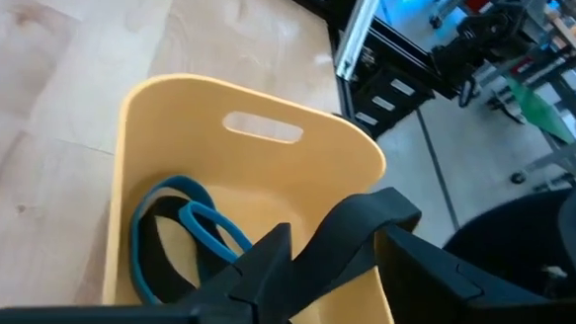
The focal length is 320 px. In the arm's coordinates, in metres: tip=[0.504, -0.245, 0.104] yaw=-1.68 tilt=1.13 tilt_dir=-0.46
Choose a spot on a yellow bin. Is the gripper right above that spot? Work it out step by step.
Yellow bin: pixel (276, 181)
Spot straight below the gripper: (329, 232)
Error right in the picture ~ 0.017 m (measured in the arm's xy plane; from this camera angle, the point appears left of the landing spot)
Error up in the picture ~ 0.074 m
Picture right, in the arm's axes = (cos(yaw), sin(yaw)) = (cos(-1.68), sin(-1.68)) = (-0.109, -0.994)
Picture up, in the arm's axes = (-sin(yaw), cos(yaw)) = (0.994, -0.109)
Move = error right * picture right + error up * picture up = 0.017 * (-0.109, -0.994) + 0.074 * (0.994, -0.109) = (0.072, -0.025) m
New position = tip + move = (0.504, -0.245) + (0.072, -0.025) = (0.576, -0.270) m
Distance to move = sqrt(0.072**2 + (-0.025)**2) = 0.076 m
Lined up (within 0.02 m)? 0.076 >= 0.02, so no
